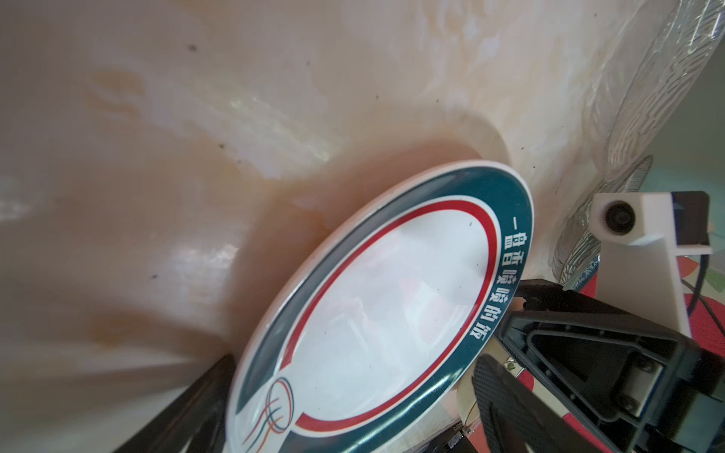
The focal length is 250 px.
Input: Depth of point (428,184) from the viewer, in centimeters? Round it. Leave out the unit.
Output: 9
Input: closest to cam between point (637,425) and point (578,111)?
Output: point (637,425)
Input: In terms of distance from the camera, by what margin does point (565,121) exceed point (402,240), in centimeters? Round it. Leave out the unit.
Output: 5
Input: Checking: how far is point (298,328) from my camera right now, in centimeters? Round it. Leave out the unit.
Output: 10
